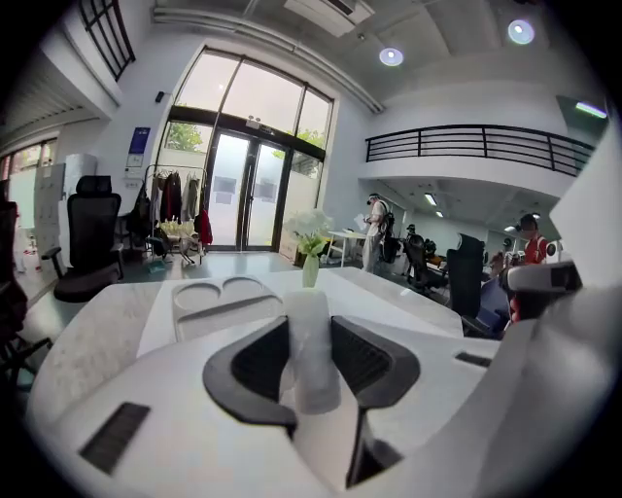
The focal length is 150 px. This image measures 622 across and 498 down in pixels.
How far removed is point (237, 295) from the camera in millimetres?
270

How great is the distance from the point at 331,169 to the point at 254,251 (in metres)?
2.856

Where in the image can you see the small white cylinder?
[312, 343]

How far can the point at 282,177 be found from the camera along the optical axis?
3203mm

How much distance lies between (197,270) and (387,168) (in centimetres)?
488.2

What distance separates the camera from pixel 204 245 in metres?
2.531

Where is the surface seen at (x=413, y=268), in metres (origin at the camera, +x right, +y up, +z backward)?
(1.549, -0.331, -1.928)

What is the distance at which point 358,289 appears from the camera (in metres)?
0.599

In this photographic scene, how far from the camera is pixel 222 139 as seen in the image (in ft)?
7.237

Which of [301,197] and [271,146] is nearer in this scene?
[271,146]

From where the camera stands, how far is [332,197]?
3841mm

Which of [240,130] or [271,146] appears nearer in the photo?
[240,130]

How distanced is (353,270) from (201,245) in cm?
246.1

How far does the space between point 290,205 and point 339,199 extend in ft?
4.715

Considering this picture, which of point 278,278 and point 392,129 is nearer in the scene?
point 278,278

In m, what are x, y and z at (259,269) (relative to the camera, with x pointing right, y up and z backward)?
(-0.889, -0.400, -2.456)

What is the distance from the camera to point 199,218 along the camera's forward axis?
203.4 centimetres

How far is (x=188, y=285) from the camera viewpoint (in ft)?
0.837
